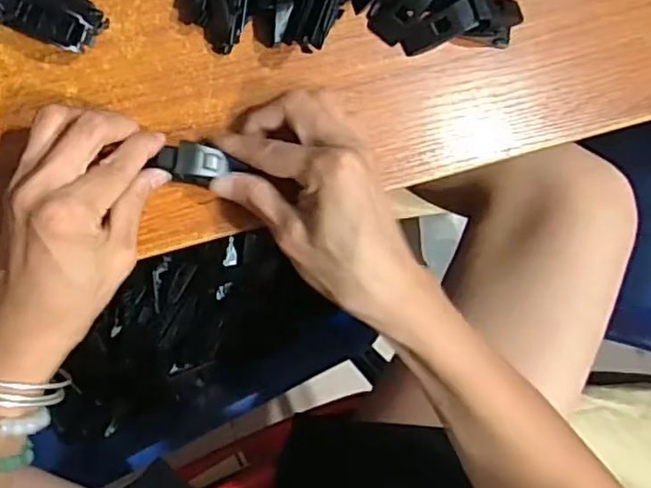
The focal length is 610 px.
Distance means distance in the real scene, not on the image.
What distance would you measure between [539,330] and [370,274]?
20.4 cm

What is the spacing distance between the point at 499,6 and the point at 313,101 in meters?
0.133

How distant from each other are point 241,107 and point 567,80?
0.200m

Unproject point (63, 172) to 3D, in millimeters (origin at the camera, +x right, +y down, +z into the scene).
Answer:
(-119, -32, 263)

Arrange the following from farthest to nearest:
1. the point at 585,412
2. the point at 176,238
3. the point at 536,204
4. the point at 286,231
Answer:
the point at 585,412, the point at 536,204, the point at 176,238, the point at 286,231

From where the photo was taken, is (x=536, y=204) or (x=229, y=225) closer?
(x=229, y=225)

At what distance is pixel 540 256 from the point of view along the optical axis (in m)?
0.447

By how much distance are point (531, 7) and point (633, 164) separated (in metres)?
0.594

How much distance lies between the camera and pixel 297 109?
308 millimetres

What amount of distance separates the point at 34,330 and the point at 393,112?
228 millimetres

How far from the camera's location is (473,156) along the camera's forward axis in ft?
1.232

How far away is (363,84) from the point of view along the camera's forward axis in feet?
1.170

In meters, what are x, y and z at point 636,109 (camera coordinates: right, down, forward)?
(0.188, -0.084, 0.395)

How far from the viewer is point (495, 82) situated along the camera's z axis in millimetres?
376

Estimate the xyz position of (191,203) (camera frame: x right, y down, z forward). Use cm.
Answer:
(-7.5, -2.3, 33.3)

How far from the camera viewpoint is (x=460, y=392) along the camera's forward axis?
32.0cm

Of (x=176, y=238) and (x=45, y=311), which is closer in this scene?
(x=45, y=311)

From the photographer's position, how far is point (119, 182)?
0.919 feet

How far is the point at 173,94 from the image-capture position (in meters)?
0.329

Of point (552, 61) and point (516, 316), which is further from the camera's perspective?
point (516, 316)

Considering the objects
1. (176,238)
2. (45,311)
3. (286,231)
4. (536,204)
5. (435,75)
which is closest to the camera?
(45,311)

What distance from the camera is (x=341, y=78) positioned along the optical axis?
0.353 meters

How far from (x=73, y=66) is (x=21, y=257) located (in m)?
0.116
